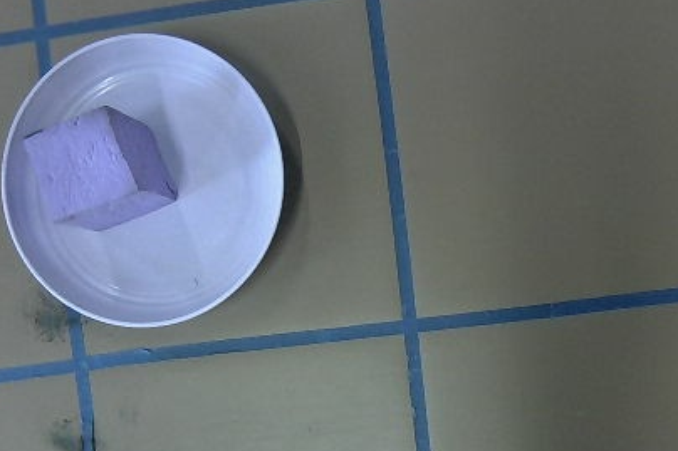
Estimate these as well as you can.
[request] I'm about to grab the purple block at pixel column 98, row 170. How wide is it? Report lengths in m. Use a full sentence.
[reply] The real-world width of the purple block at pixel column 98, row 170 is close to 0.084 m.
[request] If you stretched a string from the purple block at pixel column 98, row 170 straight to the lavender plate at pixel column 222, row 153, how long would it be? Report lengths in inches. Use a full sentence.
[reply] Between the purple block at pixel column 98, row 170 and the lavender plate at pixel column 222, row 153, the distance is 3.4 in.
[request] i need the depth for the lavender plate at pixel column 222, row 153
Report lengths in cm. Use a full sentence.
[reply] The camera sees the lavender plate at pixel column 222, row 153 at a depth of 54.3 cm.
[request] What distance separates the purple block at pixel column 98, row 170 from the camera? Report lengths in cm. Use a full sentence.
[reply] The depth of the purple block at pixel column 98, row 170 is 49.0 cm.
